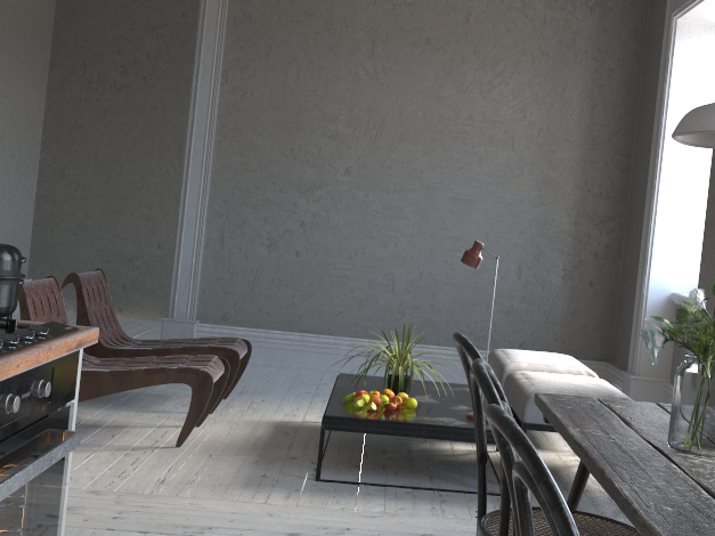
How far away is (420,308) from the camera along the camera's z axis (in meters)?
7.65

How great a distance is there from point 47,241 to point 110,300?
4.08 meters

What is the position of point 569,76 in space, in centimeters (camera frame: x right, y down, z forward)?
(161, -146, 754)

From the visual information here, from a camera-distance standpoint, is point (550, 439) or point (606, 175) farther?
point (606, 175)

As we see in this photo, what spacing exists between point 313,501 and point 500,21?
4.53m

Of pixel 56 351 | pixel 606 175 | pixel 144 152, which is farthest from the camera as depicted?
pixel 144 152

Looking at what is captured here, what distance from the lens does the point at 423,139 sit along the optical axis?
759 cm

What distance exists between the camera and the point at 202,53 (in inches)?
299

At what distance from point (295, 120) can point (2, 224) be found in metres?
3.23

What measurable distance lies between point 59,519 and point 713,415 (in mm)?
1442

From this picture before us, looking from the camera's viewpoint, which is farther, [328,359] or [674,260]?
[328,359]

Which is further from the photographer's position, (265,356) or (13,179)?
(13,179)

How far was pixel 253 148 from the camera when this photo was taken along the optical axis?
7.64 metres

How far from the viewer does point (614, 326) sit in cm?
760

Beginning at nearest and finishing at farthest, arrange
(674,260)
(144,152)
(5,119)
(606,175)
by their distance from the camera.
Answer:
(674,260) → (606,175) → (5,119) → (144,152)

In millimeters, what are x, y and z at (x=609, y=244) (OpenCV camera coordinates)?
(1927, -178, 7581)

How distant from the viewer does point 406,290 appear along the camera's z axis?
765 centimetres

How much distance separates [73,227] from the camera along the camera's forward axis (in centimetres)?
1008

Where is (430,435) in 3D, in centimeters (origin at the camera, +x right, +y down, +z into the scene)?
(33, 74, 452)

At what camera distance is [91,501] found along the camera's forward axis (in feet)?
13.2

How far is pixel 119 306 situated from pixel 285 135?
130 inches

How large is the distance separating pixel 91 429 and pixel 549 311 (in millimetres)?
3681

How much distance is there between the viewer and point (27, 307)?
497 cm
